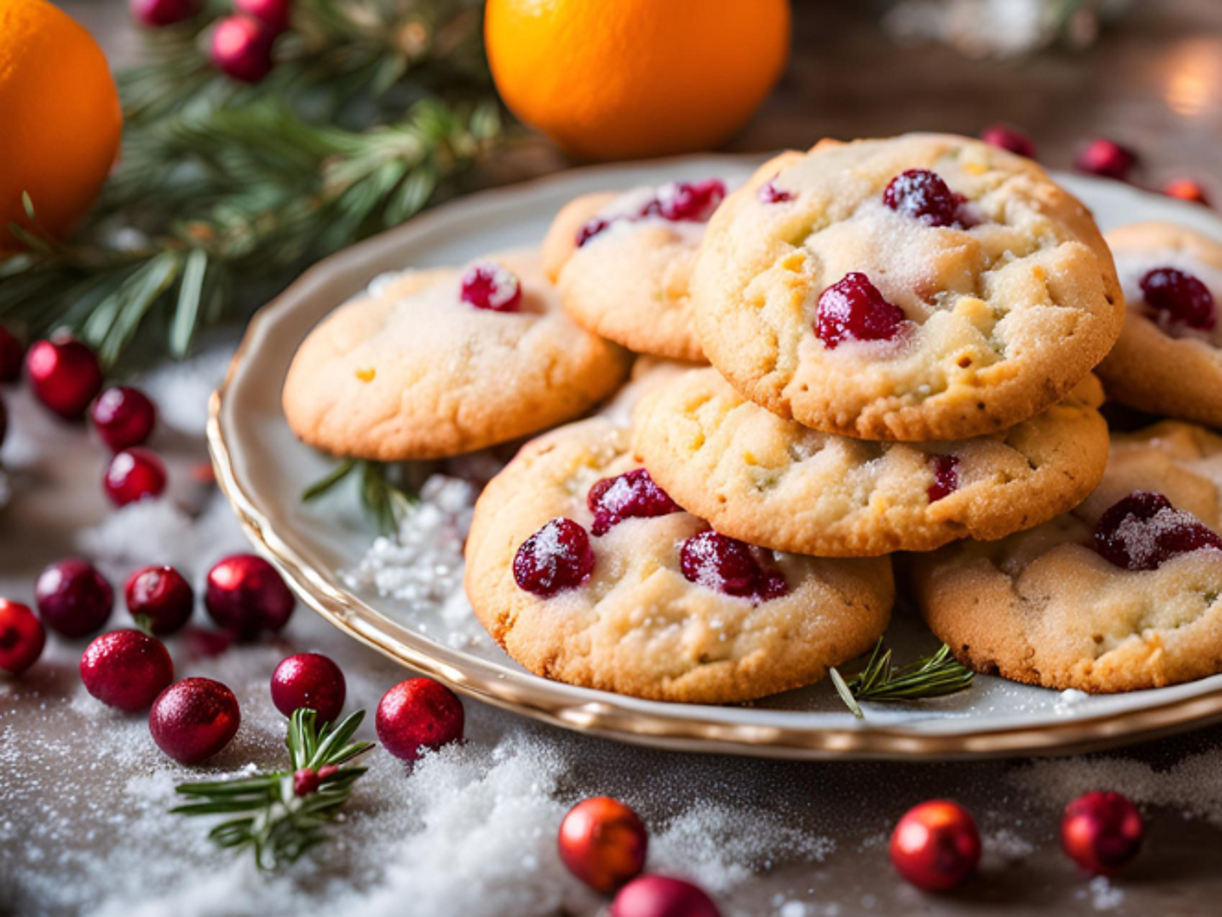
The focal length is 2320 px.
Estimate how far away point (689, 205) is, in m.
0.42
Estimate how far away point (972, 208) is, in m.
0.39
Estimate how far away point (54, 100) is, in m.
0.46
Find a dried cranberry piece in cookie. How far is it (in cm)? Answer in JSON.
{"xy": [1151, 533], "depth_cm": 36.8}
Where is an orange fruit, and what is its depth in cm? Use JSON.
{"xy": [637, 19], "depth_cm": 48.4}
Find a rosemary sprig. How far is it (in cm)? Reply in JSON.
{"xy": [284, 794], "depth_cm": 35.6}
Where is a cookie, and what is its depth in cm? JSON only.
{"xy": [862, 475], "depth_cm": 36.0}
